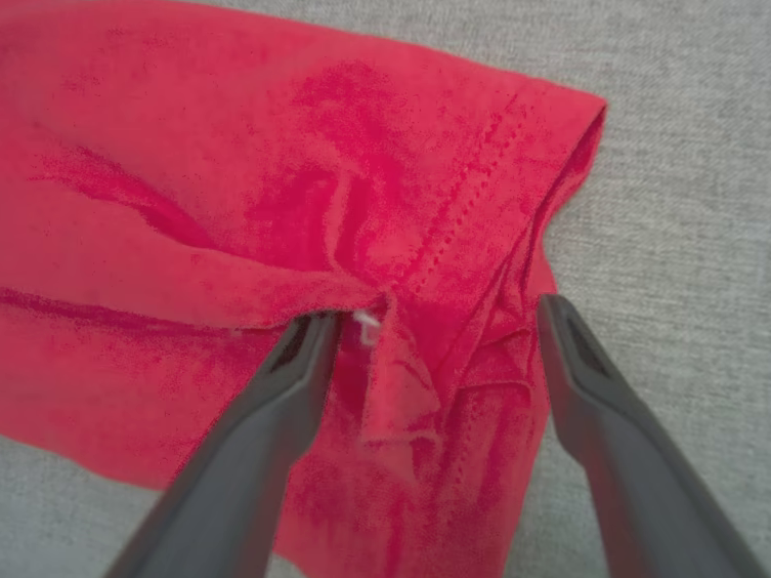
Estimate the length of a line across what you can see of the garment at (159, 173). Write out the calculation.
True size ~ 12.8 cm
Endpoints: (102, 474), (192, 4)
Apparent size = sqrt((192 - 102)**2 + (474 - 4)**2) = 479 px
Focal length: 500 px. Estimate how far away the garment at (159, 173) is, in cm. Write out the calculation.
Distance = focal length * true size / apparent size = 500 * 12.8 / 479 = 13.4 cm
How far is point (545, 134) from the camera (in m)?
0.11
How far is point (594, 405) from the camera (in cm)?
7.7
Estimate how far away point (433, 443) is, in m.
0.11
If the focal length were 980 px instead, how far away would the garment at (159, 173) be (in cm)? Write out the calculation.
Distance = focal length * true size / apparent size = 980 * 12.8 / 479 = 26.2 cm
